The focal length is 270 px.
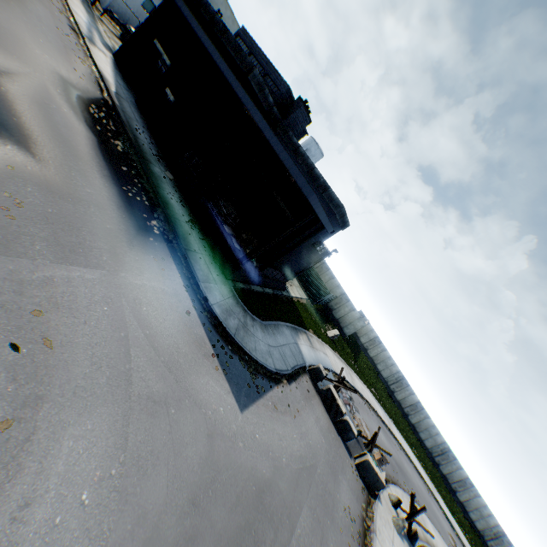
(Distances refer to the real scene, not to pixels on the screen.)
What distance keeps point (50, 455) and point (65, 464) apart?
288 millimetres

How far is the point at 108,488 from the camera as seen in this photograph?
486 cm

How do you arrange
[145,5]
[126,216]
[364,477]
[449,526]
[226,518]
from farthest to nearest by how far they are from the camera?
[449,526], [145,5], [364,477], [126,216], [226,518]

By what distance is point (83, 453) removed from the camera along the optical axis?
190 inches

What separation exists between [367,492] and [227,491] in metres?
11.4

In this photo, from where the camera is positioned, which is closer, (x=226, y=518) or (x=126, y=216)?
(x=226, y=518)

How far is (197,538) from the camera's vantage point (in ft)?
18.6

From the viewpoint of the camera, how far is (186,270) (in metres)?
11.5

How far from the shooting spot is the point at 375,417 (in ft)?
86.5

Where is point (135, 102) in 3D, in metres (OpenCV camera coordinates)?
(-8.90, -10.99, 17.62)

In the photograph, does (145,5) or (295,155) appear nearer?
(295,155)

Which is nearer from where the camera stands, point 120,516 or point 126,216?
point 120,516

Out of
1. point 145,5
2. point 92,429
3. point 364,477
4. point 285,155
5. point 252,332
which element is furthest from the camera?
point 145,5

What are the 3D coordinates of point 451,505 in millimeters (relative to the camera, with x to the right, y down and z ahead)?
(21705, 28264, 33312)

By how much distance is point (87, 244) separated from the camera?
7.66m

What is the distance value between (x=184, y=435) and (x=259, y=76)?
17.1 metres

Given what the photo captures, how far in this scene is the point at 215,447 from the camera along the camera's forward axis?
747cm

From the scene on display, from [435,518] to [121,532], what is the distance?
3073 centimetres

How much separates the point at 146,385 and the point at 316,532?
7786 millimetres

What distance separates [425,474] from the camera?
99.6 ft

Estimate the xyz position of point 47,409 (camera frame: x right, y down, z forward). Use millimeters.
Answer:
(-3926, 2368, 4750)

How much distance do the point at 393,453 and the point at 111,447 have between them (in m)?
26.8

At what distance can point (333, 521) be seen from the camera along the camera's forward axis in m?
10.3
